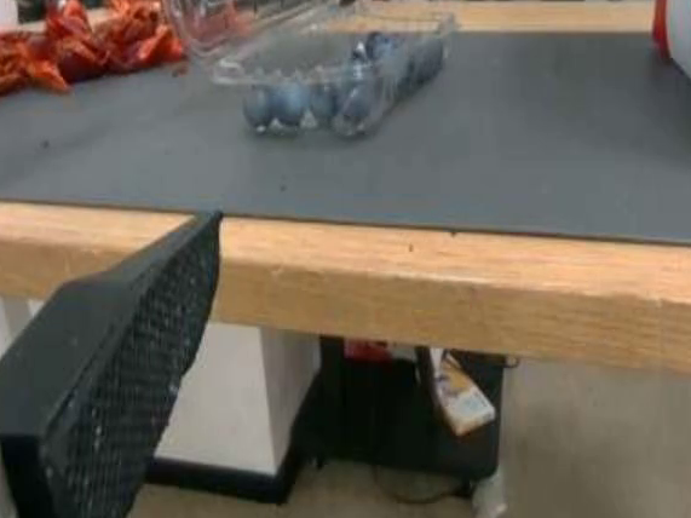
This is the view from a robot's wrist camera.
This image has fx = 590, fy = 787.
> Is the spot at pixel (610, 393) more than 330 cm from where the picture was taken?
Nope.
> Which one is more in the foreground, the spot at pixel (188, 282) or the spot at pixel (1, 329)?
The spot at pixel (188, 282).
> What distance is there between the spot at pixel (188, 282) and the spot at pixel (415, 161)?
Approx. 20.3 cm.
> need distance the spot at pixel (476, 477) to the spot at pixel (1, 329)
Approx. 102.2 cm.
> Is the spot at pixel (415, 161) in front of the spot at pixel (476, 477), as seen from the camera?
Yep.
> Say whether the spot at pixel (326, 358) sits closer to the lens than the spot at pixel (182, 149) does.
Nope.
